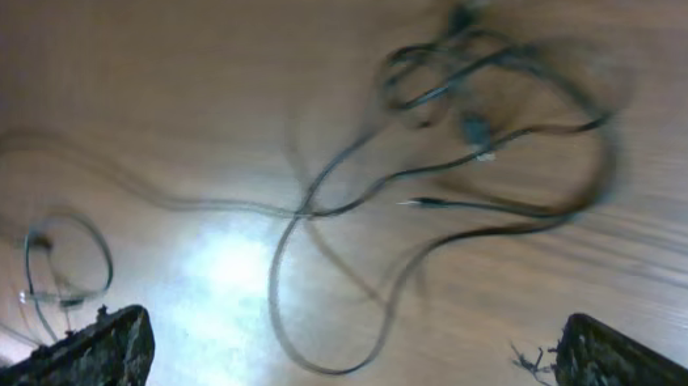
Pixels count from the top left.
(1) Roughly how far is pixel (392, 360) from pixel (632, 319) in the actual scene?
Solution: 17.4 cm.
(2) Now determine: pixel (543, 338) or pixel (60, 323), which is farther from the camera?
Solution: Pixel (60, 323).
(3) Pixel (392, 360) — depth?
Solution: 34.5 cm.
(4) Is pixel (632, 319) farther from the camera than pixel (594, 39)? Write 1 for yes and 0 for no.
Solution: 1
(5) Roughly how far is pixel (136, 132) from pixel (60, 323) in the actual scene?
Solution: 33.1 cm.
